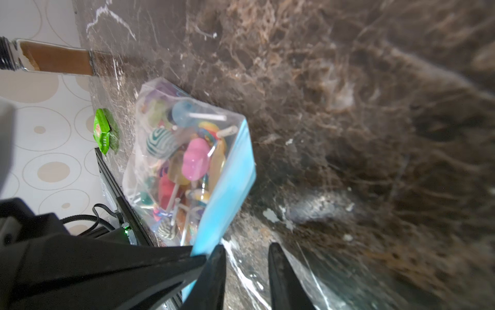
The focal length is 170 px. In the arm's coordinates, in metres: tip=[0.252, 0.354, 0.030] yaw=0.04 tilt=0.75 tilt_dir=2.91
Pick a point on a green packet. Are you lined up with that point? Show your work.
Green packet: pixel (102, 127)
Where the gripper would land, going straight down: (267, 234)
Gap right in the image: about -0.370 m
Gap up in the image: about 0.028 m
Image right, in the arm's axes = (cos(yaw), sin(yaw)) = (cos(0.04), sin(0.04)) = (0.999, 0.040)
Image up, in the arm's axes = (-sin(yaw), cos(yaw)) = (-0.040, 0.999)
Move = gap right * image right + gap up * image up = -0.370 * (0.999, 0.040) + 0.028 * (-0.040, 0.999) = (-0.371, 0.013) m
Target = tip + move = (0.252, 0.354) + (-0.371, 0.013) = (-0.119, 0.367) m
Length of the move = sqrt((-0.371)^2 + 0.013^2) = 0.371 m
Lined up (within 0.02 m)? 0.371 >= 0.02, so no
